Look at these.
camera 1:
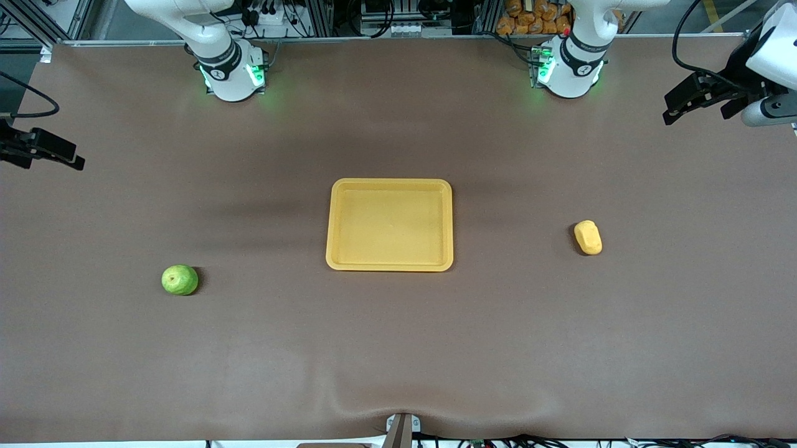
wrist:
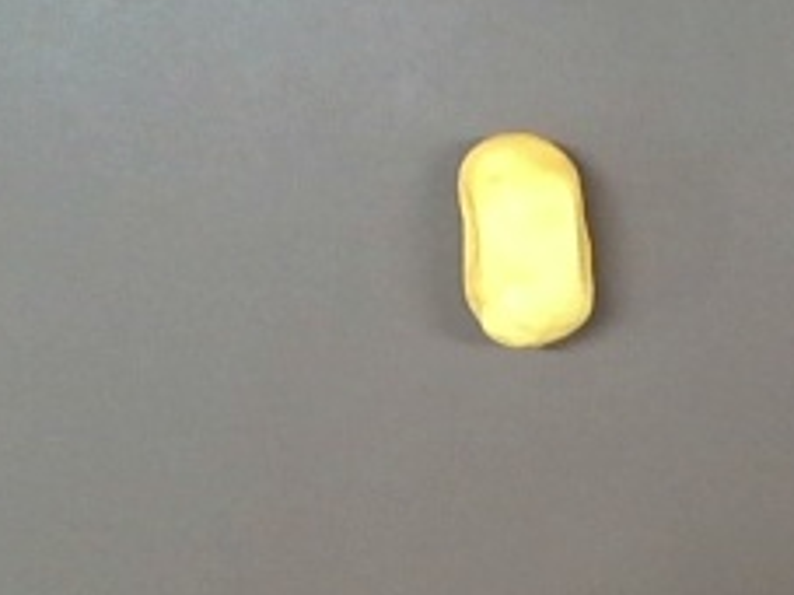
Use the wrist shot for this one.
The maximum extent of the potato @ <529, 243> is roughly 9 cm.
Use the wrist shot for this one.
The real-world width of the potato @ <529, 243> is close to 6 cm.
